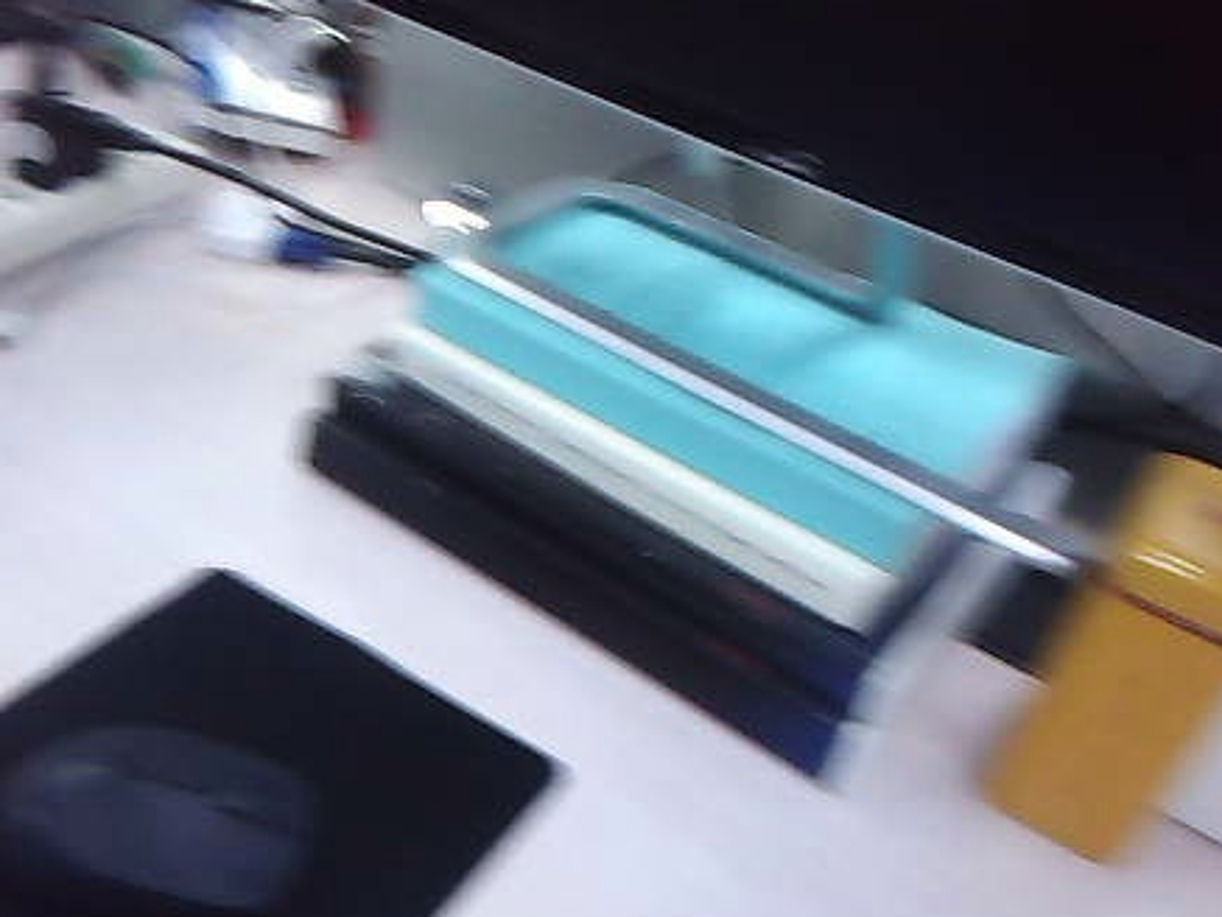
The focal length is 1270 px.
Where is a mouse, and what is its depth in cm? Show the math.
Position in the image: (146, 820)
Edges: (136, 903), (171, 731)
Apparent size = √((171 − 136)² + (903 − 731)²) = 176 px
Physical size ≈ 5.5 cm
Depth = focal length × physical size / apparent size = 1270 × 5.5 / 176 = 39.7 cm
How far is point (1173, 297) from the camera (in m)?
0.457
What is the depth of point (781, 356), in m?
0.566
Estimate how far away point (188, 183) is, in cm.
79.1
